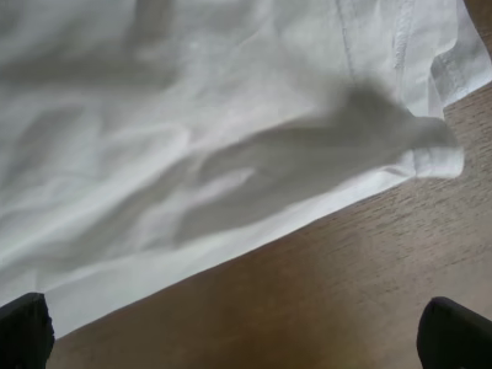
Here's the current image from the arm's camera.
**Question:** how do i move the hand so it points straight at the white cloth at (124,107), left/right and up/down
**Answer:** left 4.9cm, up 2.3cm

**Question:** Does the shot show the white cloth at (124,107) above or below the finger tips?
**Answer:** above

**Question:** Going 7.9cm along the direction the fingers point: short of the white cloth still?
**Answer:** yes

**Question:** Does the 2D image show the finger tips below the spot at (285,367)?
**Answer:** no

